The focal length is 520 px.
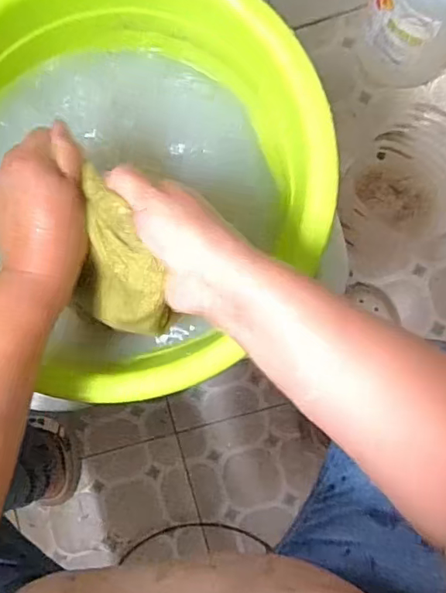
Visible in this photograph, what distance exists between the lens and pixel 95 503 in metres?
0.83

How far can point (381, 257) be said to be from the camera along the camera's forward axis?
2.806 ft

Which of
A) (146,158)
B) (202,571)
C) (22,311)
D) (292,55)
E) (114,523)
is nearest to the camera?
(202,571)

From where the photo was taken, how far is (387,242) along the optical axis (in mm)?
854

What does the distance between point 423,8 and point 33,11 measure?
0.52 meters

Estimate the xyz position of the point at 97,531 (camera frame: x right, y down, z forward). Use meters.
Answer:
(-0.208, 0.389, 0.820)

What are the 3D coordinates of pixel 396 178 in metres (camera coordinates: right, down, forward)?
(0.268, -0.183, 0.851)

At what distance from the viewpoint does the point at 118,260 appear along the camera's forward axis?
34.3 cm

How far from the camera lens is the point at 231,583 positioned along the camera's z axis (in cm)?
27.5

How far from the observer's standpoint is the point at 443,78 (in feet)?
2.91

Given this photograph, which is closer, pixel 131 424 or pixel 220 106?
pixel 220 106

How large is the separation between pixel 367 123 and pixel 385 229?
185 mm

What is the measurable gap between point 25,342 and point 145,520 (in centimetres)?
60.3

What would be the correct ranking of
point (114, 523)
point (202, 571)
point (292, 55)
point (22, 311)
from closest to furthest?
point (202, 571) < point (22, 311) < point (292, 55) < point (114, 523)

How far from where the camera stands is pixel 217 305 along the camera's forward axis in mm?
310

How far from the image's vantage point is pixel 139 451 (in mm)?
832

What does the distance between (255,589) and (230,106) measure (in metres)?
0.38

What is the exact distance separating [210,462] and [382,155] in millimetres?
557

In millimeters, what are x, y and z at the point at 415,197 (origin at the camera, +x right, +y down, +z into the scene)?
(295, -152, 847)

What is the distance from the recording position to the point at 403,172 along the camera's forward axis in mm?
847

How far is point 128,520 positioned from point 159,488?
7.2 cm

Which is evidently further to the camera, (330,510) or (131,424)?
(131,424)

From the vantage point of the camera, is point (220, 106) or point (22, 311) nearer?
point (22, 311)
